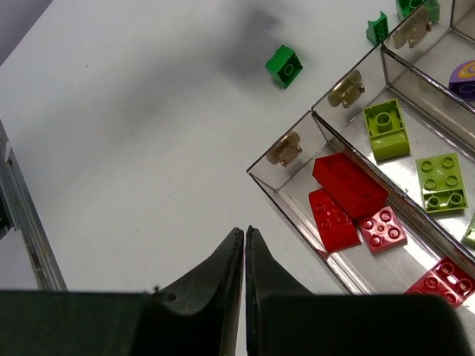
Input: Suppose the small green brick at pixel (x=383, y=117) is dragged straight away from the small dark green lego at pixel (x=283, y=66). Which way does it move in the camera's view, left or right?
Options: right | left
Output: right
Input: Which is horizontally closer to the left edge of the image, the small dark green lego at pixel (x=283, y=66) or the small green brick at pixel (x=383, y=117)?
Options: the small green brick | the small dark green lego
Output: the small dark green lego
